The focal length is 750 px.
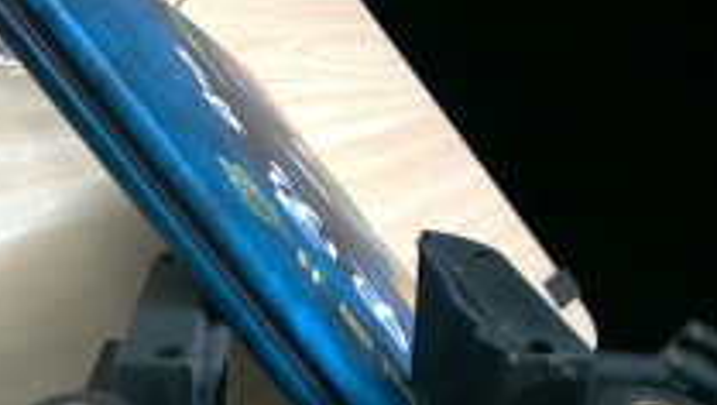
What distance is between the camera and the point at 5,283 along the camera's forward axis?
220mm

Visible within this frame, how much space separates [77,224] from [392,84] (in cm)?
31.4

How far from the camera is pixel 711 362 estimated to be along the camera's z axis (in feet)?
1.077

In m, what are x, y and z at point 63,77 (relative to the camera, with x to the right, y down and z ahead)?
(-0.036, -0.015, 0.087)

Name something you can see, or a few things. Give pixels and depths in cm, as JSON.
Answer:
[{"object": "book", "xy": [97, 73], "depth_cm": 8.7}]

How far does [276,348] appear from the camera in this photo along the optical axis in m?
0.089

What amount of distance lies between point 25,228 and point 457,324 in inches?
7.57

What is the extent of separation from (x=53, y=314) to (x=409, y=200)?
0.257 m

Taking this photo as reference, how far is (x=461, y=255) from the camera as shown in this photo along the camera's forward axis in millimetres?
101

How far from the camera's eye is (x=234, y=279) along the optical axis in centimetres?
8.8

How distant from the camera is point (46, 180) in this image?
0.834 ft

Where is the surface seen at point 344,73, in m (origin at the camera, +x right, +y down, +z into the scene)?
(-0.010, -0.081, 0.480)

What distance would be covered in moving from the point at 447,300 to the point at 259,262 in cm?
2.3

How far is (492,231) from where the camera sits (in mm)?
511

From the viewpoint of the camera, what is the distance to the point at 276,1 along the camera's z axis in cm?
46.6
